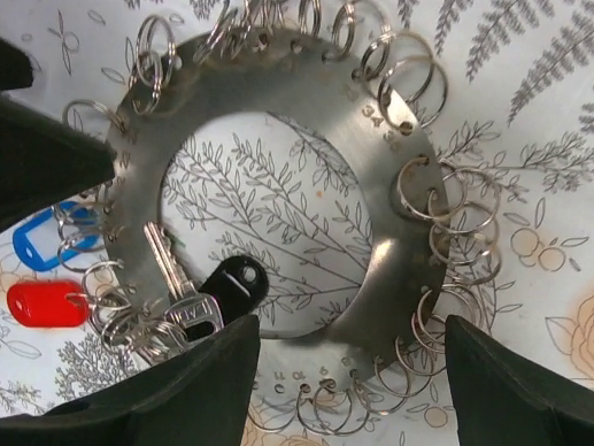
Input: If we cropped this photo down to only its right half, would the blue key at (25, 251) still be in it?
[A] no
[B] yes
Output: A
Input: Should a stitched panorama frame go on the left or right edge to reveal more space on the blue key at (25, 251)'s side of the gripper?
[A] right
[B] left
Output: B
